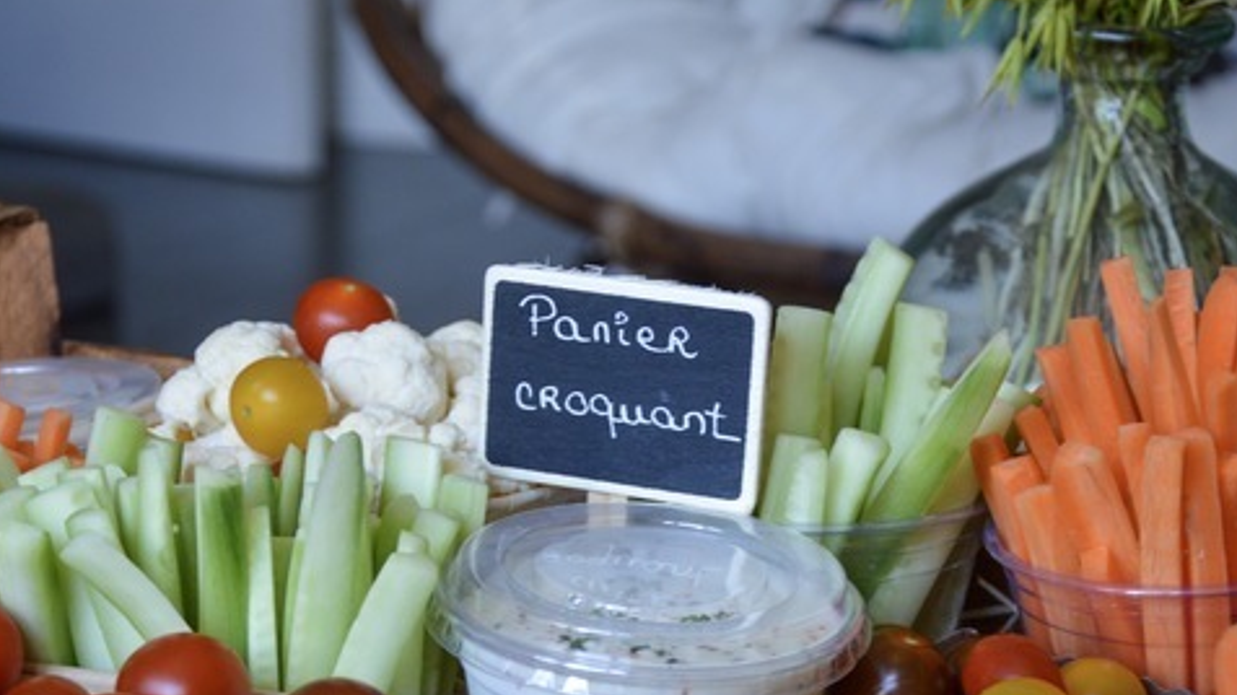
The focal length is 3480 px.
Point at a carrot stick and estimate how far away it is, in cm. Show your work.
Position in the image: (1204, 556)
Edges: (1201, 429), (1207, 693)
Size in the image = √((1207 − 1201)² + (693 − 429)²) = 264 px
True size ≈ 6.7 cm
Depth = focal length × true size / size in the image = 3480 × 6.7 / 264 = 88.3 cm
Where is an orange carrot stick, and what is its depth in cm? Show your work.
Position in the image: (1165, 561)
Edges: (1163, 436), (1168, 685)
Size in the image = √((1168 − 1163)² + (685 − 436)²) = 249 px
True size ≈ 6.3 cm
Depth = focal length × true size / size in the image = 3480 × 6.3 / 249 = 88.0 cm
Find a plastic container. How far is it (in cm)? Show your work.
Position in the image: (644, 634)
Edges: (442, 639), (867, 623)
Size in the image = √((867 − 442)² + (639 − 623)²) = 425 px
True size ≈ 10.4 cm
Depth = focal length × true size / size in the image = 3480 × 10.4 / 425 = 85.2 cm
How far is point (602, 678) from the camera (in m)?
0.83
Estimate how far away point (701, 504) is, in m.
0.90
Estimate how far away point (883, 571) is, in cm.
91.9
